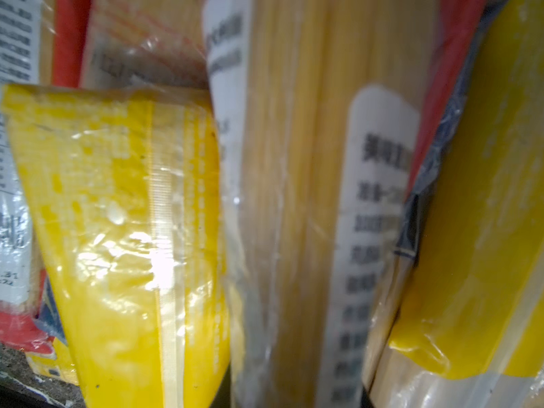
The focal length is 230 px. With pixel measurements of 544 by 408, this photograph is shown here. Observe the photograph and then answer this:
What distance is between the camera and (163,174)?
0.284ft

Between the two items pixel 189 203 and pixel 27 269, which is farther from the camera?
pixel 27 269

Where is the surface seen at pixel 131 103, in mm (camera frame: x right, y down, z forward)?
(-47, -32, 82)

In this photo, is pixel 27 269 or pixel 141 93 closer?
pixel 141 93

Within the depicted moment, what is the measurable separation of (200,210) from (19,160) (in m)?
0.060

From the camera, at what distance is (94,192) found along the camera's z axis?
0.087m

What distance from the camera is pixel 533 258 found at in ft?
0.280

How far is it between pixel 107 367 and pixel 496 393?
186 mm

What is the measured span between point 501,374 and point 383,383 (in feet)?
0.176

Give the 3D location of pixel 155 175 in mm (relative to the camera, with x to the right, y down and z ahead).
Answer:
(-42, -10, 86)

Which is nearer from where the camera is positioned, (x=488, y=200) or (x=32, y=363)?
(x=488, y=200)

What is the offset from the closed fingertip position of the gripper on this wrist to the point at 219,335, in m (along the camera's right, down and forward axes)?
(-0.031, 0.006, 0.019)

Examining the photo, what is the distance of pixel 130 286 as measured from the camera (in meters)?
0.098

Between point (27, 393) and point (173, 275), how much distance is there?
356 millimetres

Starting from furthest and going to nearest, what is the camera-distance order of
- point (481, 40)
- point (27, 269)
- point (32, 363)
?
1. point (32, 363)
2. point (27, 269)
3. point (481, 40)

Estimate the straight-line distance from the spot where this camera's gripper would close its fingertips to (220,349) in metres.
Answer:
0.040

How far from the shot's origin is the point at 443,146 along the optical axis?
0.279ft

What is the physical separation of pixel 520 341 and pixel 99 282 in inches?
7.21

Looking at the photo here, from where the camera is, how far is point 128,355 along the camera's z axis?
0.109 meters

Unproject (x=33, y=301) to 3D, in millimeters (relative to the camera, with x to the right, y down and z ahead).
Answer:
(-152, 58, 156)

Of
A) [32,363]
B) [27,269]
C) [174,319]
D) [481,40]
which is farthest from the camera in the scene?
[32,363]

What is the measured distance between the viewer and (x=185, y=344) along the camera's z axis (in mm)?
109

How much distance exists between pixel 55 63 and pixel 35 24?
13 mm

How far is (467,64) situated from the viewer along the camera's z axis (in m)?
0.076

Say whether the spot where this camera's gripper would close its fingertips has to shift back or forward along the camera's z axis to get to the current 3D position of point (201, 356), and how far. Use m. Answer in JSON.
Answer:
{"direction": "forward", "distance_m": 0.020}

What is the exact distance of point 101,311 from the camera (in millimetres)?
102

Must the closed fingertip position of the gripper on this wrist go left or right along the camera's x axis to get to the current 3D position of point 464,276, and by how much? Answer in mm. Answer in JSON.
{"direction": "right", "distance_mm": 72}
